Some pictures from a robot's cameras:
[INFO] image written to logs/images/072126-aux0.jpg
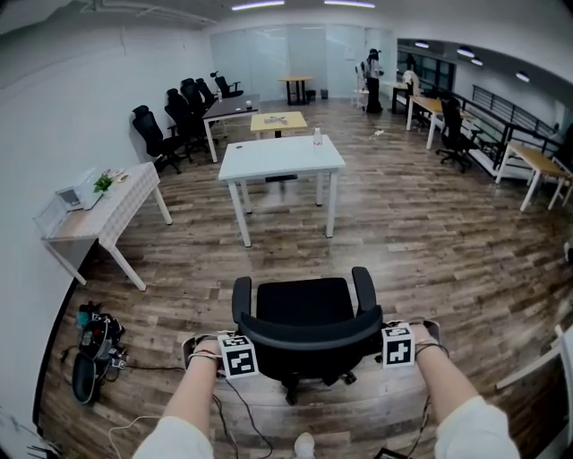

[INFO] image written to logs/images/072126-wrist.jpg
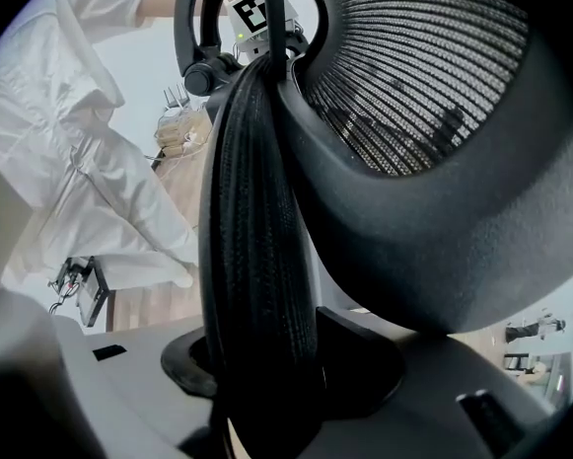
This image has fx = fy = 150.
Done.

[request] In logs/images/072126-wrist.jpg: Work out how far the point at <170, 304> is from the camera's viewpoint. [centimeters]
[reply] 75.9
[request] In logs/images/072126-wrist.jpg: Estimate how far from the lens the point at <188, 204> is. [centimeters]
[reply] 109.5
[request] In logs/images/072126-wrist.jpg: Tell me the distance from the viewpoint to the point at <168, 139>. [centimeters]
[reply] 113.8
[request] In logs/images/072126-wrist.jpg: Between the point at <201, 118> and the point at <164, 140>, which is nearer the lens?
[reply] point at <164, 140>
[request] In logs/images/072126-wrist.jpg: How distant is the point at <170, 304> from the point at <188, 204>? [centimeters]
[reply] 78.0
